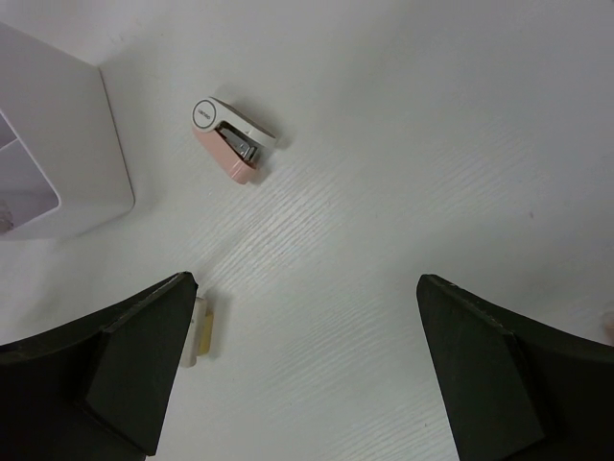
- jaw tips to the beige eraser block at (200, 330) forward along the tool axis: 5cm
- fingertip-to-beige eraser block at (200, 330) lateral offset: left by 8cm
